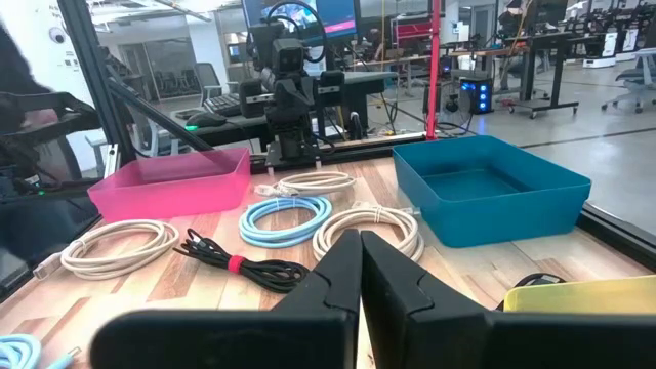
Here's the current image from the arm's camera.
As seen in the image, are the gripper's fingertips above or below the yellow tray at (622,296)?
above
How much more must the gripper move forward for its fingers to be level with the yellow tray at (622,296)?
0.104 metres
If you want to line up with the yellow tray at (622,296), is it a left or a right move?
right
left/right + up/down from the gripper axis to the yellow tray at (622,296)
0.207 metres to the right, then 0.106 metres down
